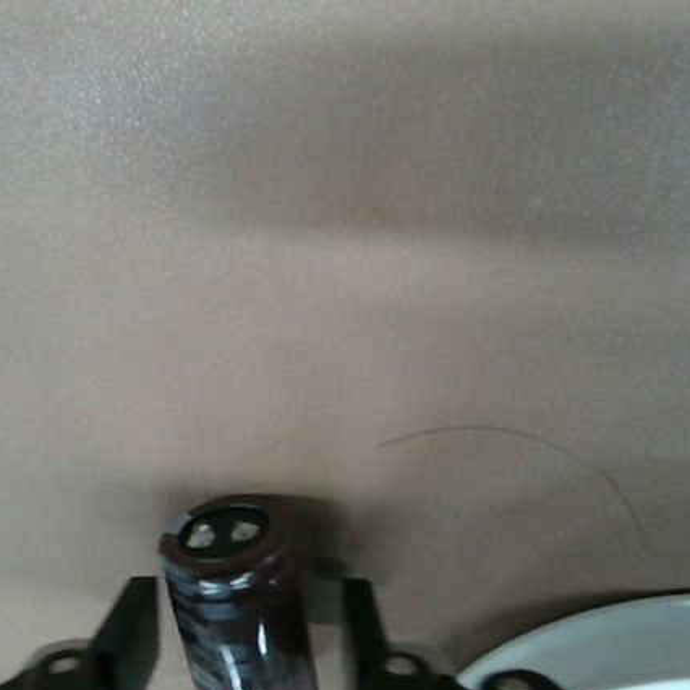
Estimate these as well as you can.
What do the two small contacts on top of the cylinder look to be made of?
They look like they're made of silvery metal.
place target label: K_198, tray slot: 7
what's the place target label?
K_198
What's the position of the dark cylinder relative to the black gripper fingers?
The dark cylinder is between the two black gripper fingers.
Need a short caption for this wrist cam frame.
Dark cylinder between gripper jaws
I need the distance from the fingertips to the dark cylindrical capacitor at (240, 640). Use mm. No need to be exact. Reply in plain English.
Something like 29 mm.
